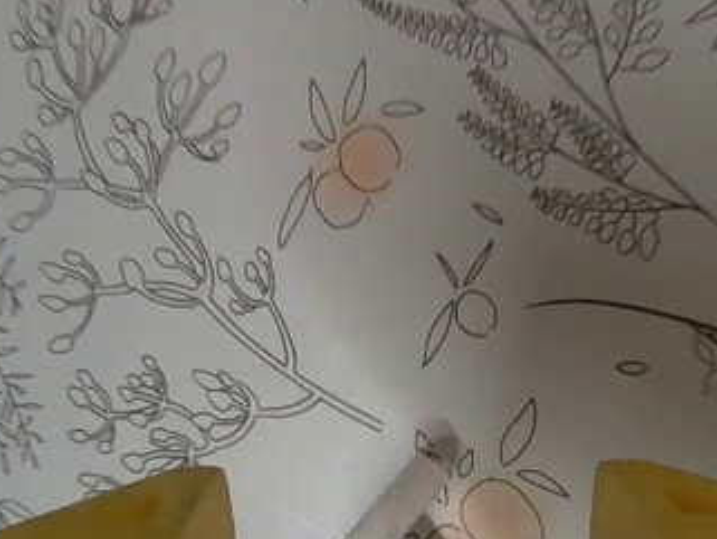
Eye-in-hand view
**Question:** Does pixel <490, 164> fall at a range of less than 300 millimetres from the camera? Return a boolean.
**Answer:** true

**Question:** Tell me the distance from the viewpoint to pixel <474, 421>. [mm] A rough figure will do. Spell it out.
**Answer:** one hundred thirty-three millimetres

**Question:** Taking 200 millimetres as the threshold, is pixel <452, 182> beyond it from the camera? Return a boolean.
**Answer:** false

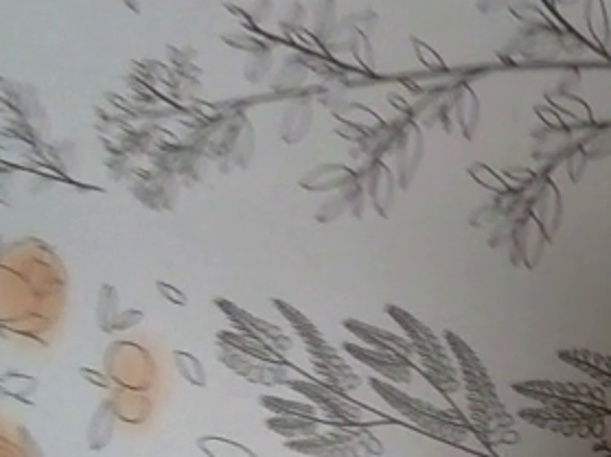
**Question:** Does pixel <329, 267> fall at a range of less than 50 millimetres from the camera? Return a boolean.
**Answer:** false

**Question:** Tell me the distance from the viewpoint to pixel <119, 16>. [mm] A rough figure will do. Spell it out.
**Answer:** one hundred forty-seven millimetres

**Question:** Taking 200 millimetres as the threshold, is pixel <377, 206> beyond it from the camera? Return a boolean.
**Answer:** false

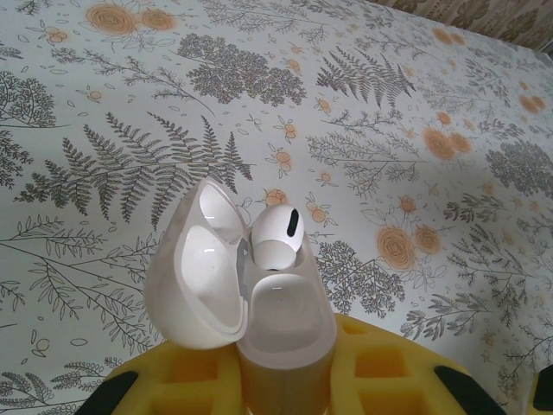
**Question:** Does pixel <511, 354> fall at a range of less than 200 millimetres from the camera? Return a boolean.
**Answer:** false

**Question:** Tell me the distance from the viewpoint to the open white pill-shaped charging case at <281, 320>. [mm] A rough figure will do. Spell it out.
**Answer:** seventy-two millimetres

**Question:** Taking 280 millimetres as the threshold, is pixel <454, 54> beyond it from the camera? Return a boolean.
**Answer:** true

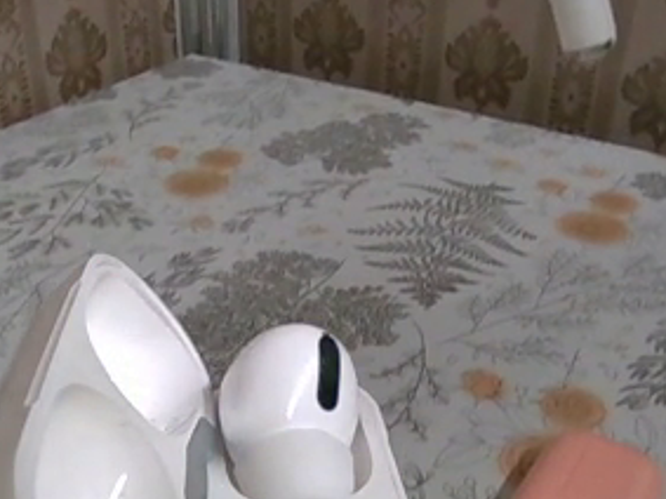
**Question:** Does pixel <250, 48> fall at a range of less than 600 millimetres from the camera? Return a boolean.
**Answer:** false

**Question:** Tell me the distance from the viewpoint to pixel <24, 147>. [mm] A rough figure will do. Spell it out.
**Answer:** six hundred twenty millimetres

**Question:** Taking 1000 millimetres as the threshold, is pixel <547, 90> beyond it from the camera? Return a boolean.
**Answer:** false

